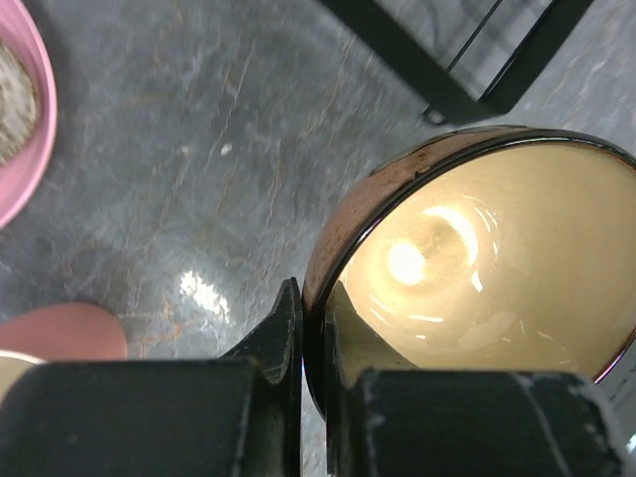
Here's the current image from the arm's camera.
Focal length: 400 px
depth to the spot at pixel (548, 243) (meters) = 0.16
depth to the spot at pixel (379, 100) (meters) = 0.29
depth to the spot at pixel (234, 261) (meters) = 0.29
